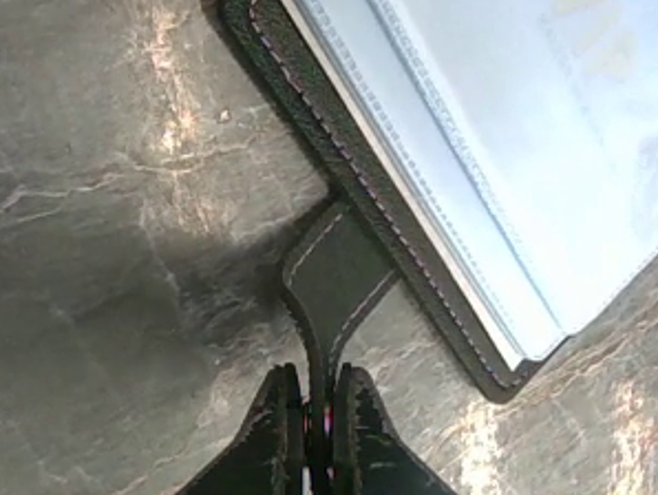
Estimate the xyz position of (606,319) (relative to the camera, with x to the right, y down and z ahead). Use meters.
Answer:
(0.063, 0.016, 0.196)

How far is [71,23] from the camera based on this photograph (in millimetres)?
125

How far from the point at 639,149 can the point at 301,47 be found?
0.075 meters

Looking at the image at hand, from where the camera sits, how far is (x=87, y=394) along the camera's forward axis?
0.143m

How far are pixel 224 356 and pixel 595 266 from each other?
7.7 centimetres

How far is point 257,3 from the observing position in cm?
13.1

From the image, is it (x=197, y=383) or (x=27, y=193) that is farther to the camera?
(x=197, y=383)

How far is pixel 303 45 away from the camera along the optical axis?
13.5cm

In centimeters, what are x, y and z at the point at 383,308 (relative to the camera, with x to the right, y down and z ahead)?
(1.0, 1.2, 16.6)

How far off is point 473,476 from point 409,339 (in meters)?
0.042

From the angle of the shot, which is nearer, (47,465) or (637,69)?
(47,465)

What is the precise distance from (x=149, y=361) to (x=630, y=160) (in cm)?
9.9

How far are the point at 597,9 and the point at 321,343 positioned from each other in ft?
0.254

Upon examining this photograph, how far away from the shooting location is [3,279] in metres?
0.131

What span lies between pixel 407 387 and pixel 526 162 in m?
0.051

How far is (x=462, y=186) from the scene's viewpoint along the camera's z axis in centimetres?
15.4

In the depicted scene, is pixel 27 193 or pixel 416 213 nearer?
pixel 27 193

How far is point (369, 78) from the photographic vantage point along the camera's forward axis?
14.1cm

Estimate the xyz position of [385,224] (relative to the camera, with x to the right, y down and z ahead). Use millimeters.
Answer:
(10, -4, 151)

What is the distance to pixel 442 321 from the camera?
16.5 centimetres

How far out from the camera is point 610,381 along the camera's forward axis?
0.665ft
